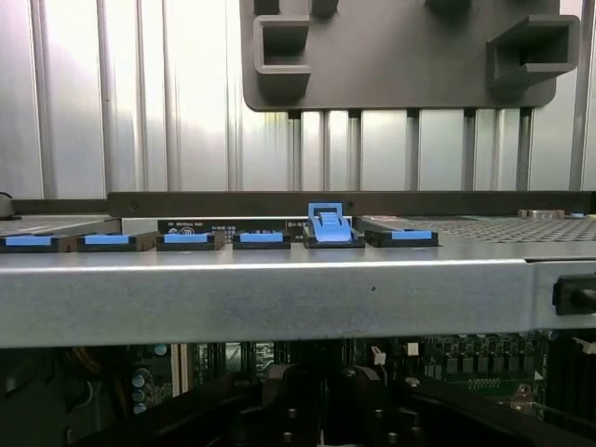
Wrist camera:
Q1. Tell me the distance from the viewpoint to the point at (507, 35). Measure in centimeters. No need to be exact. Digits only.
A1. 22

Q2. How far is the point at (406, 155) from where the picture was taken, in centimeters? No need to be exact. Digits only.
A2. 25

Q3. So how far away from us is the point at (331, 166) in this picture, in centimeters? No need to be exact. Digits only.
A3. 25

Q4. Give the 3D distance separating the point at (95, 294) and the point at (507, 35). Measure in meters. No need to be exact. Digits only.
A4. 0.26

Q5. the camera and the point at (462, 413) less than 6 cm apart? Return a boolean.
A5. false

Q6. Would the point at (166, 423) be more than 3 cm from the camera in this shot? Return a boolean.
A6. true

